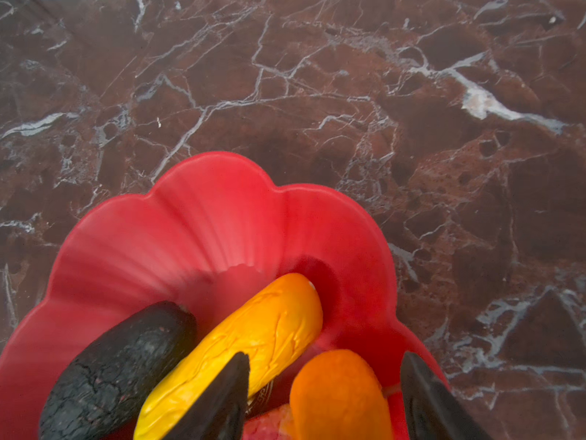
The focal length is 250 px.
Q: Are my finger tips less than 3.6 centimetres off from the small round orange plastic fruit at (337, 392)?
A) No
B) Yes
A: B
